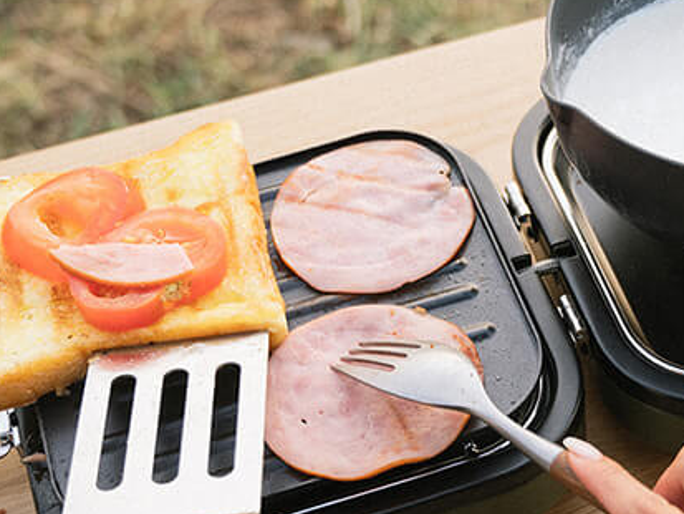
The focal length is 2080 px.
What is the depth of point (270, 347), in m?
0.81
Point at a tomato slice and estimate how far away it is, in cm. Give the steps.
Pixel: (164, 292)
Endpoints: (81, 314), (221, 224)
Size in the image = √((221 − 81)² + (314 − 224)²) = 166 px
Physical size ≈ 6.5 cm
Distance = focal length × physical size / size in the image = 2080 × 6.5 / 166 = 81.4 cm
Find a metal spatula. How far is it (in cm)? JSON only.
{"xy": [176, 498], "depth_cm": 75.3}
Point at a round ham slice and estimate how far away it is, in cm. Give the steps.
Pixel: (350, 407)
Endpoints: (267, 425), (477, 355)
Size in the image = √((477 − 267)² + (425 − 355)²) = 221 px
Physical size ≈ 8.5 cm
Distance = focal length × physical size / size in the image = 2080 × 8.5 / 221 = 80.0 cm
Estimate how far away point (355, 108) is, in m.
1.01
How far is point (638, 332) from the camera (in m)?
0.83
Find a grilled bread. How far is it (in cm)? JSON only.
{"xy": [50, 312], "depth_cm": 81.1}
